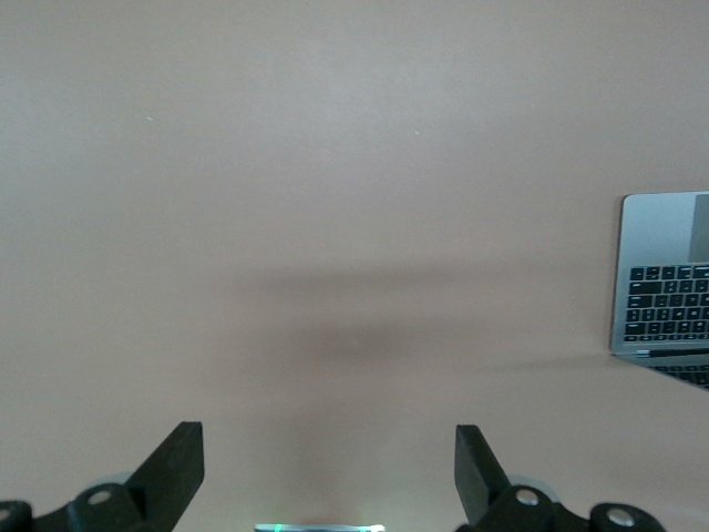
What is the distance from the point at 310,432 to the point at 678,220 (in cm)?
55.3

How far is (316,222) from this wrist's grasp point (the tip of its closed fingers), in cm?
40.2

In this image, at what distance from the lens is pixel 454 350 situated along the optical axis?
0.57 m

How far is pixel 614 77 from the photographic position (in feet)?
1.62

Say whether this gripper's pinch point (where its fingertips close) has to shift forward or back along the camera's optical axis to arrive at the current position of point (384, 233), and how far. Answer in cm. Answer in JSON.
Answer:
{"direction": "forward", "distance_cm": 38.0}

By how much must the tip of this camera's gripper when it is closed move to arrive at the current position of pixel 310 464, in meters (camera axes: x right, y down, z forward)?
(-0.058, 0.220, 0.458)

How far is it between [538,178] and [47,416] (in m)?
0.76

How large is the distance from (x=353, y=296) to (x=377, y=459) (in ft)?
0.81

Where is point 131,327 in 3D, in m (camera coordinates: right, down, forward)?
(-0.311, 0.078, 0.586)

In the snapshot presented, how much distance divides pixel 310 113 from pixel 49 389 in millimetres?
538

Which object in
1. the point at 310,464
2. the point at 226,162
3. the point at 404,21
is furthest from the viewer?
the point at 310,464

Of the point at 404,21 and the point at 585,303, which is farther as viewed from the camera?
the point at 585,303

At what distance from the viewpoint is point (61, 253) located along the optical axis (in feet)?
1.86

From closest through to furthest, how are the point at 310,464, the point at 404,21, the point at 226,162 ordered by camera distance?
the point at 404,21, the point at 226,162, the point at 310,464

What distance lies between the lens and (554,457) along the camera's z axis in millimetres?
604

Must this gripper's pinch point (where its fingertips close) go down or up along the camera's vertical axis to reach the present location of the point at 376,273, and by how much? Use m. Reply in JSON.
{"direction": "up", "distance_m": 0.059}

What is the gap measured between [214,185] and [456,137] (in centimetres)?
30.6

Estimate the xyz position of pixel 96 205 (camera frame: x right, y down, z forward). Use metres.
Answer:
(-0.337, -0.084, 0.551)

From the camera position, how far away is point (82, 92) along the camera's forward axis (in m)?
0.52

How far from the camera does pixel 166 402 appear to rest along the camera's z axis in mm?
609

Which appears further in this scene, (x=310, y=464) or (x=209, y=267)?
(x=310, y=464)

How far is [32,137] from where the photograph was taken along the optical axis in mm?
535

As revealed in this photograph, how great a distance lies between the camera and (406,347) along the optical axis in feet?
1.89

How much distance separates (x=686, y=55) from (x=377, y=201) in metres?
0.39

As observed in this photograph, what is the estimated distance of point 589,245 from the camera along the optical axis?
538 millimetres

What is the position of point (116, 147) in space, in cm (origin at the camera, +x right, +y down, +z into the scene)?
(-30.2, -15.4, 53.4)

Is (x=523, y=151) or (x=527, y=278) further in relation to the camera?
(x=527, y=278)
